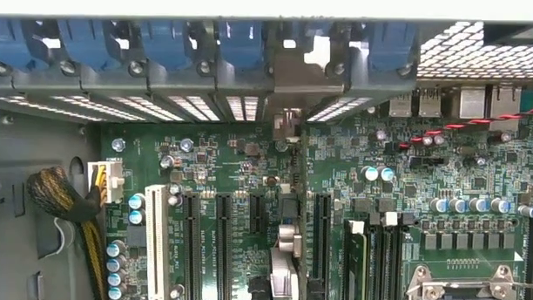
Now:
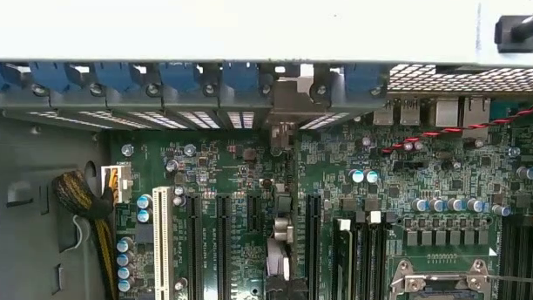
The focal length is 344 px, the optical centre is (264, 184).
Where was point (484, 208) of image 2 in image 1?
[510, 209]
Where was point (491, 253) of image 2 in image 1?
[517, 258]
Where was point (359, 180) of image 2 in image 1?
[372, 177]
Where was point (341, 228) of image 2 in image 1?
[354, 230]
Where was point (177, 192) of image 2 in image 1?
[172, 191]
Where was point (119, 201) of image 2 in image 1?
[108, 200]
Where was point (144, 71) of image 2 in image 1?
[125, 45]
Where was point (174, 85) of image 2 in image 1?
[162, 62]
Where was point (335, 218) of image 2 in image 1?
[347, 219]
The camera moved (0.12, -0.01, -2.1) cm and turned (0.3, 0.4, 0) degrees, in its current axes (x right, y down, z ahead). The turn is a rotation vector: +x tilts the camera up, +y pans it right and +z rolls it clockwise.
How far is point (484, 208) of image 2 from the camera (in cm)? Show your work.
In image 1: (510, 209)
Lens distortion: small
With the camera's turn undone = (510, 209) rotated by (-0.3, -0.4, 0) degrees = (506, 211)
Shift in x = 506 − 484 = 22 px
Pixels from centre = 506 − 264 = 242 px
Depth = (focal length × move right − pixels from centre × move ahead) ÷ shift = (344 × 0.12 − 242 × (-2.1)) ÷ 22 = (41.28 − (-508.2)) ÷ 22 = 549.48 ÷ 22 = 25.0 cm
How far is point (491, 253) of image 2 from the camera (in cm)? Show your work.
In image 1: (517, 258)
Lens distortion: small
With the camera's turn undone = (517, 258) rotated by (-0.3, -0.4, 0) degrees = (514, 260)
Shift in x = 514 − 491 = 23 px
Pixels from centre = 514 − 264 = 250 px
Depth = (focal length × move right − pixels from centre × move ahead) ÷ shift = (344 × 0.12 − 250 × (-2.1)) ÷ 23 = (41.28 − (-525)) ÷ 23 = 566.28 ÷ 23 = 24.6 cm
